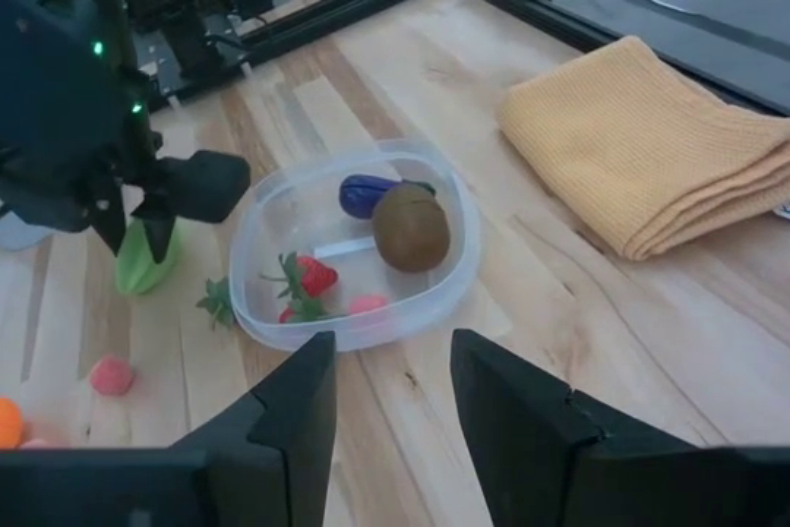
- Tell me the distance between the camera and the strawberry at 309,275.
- 0.338 m.
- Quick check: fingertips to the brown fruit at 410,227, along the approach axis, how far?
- 0.204 m.
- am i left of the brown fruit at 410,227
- Yes.
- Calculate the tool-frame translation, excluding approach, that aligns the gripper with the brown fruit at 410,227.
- 0.028 m to the right, 0.029 m down.
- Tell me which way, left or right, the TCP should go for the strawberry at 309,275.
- Left.
